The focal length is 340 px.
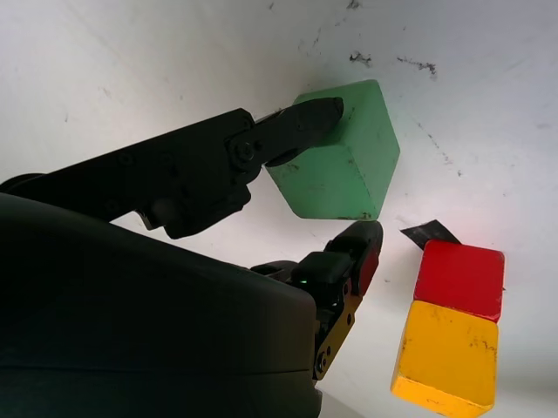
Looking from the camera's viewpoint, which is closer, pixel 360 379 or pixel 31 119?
pixel 31 119

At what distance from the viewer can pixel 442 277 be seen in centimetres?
21.6

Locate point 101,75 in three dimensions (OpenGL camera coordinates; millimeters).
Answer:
(-136, 99, -250)

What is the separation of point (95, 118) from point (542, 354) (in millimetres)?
441

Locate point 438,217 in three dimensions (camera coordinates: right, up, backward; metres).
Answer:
(0.097, -0.005, -0.219)

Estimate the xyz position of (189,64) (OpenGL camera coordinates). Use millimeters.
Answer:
(-58, 88, -206)

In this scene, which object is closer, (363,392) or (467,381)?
(467,381)

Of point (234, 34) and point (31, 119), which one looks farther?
point (31, 119)

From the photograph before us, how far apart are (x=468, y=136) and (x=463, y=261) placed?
0.090 metres

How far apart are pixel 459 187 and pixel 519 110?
0.180 ft

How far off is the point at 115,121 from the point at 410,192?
243 millimetres

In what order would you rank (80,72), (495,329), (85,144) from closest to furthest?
(495,329), (80,72), (85,144)

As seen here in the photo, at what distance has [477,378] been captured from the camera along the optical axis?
0.176 metres

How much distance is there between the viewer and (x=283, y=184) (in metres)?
0.173

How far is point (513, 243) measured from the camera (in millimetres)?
210

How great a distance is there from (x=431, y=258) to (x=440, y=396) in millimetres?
83

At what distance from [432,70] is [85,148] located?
0.340 meters

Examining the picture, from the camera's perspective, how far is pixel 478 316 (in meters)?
0.196

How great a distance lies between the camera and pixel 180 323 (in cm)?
6.1

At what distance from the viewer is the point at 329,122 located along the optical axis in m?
0.133

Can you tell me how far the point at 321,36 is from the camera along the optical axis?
0.528 ft

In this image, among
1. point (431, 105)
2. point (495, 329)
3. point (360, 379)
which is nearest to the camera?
point (431, 105)

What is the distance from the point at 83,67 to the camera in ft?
0.826
